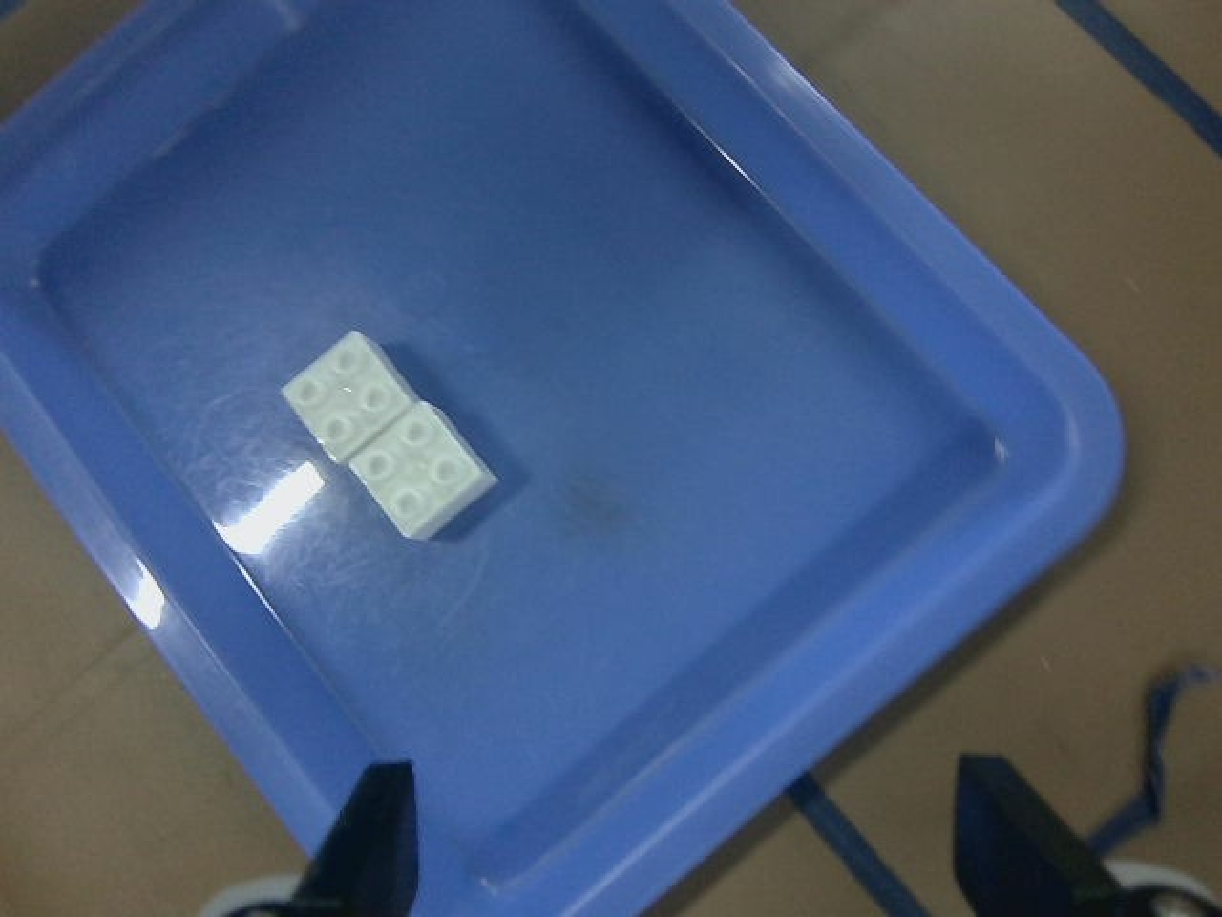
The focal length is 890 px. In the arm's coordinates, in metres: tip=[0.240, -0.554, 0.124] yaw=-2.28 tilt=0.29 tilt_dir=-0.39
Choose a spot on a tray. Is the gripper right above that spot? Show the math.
Tray: pixel (787, 438)
Spot straight below the gripper: (695, 710)
Offset right in the image ≈ 0.033 m
Offset up in the image ≈ 0.085 m
Image right, in the arm's axes = (cos(yaw), sin(yaw)) = (cos(-2.28), sin(-2.28)) = (-0.651, -0.759)
Image up, in the arm's axes = (-sin(yaw), cos(yaw)) = (0.759, -0.651)
Move = offset right × image right + offset up × image up = 0.033 × (-0.651, -0.759) + 0.085 × (0.759, -0.651) = (0.043, -0.080) m
New position = tip + move = (0.240, -0.554) + (0.043, -0.080) = (0.283, -0.634) m
Length of the move = √(0.043² + (-0.080)²) = 0.091 m
Lined up (within 0.02 m)? 0.091 ≥ 0.02, so no
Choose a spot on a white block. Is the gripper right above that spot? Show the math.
White block: pixel (350, 392)
Spot straight below the gripper: (695, 710)
Offset right in the image ≈ -0.106 m
Offset up in the image ≈ 0.101 m
Image right, in the arm's axes = (cos(yaw), sin(yaw)) = (cos(-2.28), sin(-2.28)) = (-0.651, -0.759)
Image up, in the arm's axes = (-sin(yaw), cos(yaw)) = (0.759, -0.651)
Move = offset right × image right + offset up × image up = -0.106 × (-0.651, -0.759) + 0.101 × (0.759, -0.651) = (0.146, 0.015) m
New position = tip + move = (0.240, -0.554) + (0.146, 0.015) = (0.386, -0.539) m
Length of the move = √(0.146² + 0.015²) = 0.147 m
Lined up (within 0.02 m)? 0.147 ≥ 0.02, so no
